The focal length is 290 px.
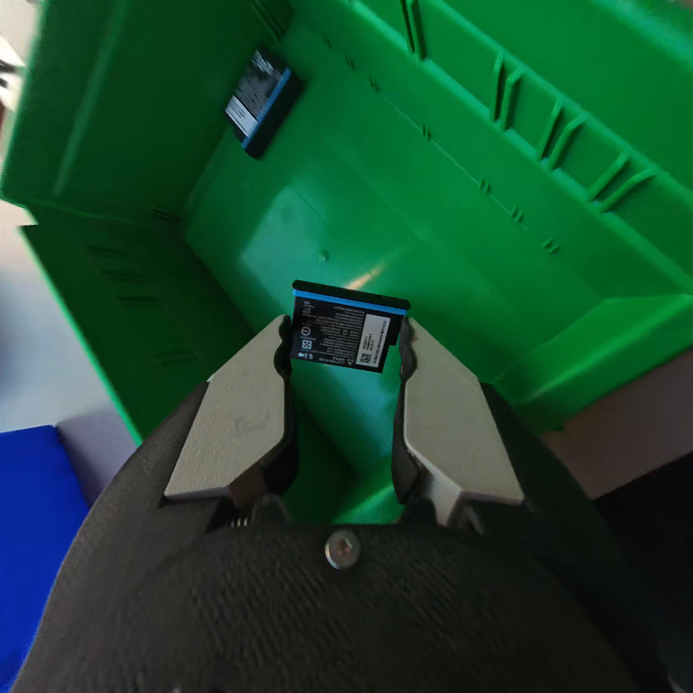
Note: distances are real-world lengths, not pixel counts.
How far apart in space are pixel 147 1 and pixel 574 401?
0.929 feet

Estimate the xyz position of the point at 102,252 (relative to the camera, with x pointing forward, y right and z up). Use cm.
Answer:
(19.3, -16.2, 6.2)

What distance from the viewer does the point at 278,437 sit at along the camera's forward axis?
7.4cm

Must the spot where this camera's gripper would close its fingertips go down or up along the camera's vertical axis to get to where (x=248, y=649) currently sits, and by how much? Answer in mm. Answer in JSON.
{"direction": "down", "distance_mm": 56}

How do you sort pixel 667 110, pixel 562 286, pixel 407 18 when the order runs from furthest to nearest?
pixel 562 286
pixel 407 18
pixel 667 110

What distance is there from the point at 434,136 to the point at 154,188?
20.6 cm

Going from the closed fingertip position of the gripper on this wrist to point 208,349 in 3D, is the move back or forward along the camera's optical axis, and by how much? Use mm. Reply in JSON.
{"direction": "forward", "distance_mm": 43}

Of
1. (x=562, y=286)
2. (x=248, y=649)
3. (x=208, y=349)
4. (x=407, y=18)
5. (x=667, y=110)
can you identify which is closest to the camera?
(x=248, y=649)

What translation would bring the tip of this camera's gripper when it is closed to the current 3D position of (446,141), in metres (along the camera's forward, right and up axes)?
(0.003, 0.054, 0.095)

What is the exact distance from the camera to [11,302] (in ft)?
0.818

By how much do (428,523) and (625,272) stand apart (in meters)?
0.127

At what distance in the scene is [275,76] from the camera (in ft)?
0.621

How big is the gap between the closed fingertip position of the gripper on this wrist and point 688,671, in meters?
0.372

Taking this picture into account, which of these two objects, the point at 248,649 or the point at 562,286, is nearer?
the point at 248,649

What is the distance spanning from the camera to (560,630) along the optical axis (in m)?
0.041

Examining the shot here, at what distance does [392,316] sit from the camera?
137 mm

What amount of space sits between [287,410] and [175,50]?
23.2cm

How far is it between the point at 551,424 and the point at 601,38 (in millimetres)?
115

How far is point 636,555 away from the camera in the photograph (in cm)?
22.0

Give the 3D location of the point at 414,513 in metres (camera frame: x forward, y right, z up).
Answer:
(0.058, 0.014, -0.033)

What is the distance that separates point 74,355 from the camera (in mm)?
214

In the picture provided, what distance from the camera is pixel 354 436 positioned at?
20.4 cm

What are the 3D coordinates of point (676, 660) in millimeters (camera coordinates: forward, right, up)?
(220, 250, -237)

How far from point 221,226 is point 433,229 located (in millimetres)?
168

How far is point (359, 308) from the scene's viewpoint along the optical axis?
13.7 cm

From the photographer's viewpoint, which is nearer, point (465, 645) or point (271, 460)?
point (465, 645)

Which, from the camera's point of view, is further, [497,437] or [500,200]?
[500,200]
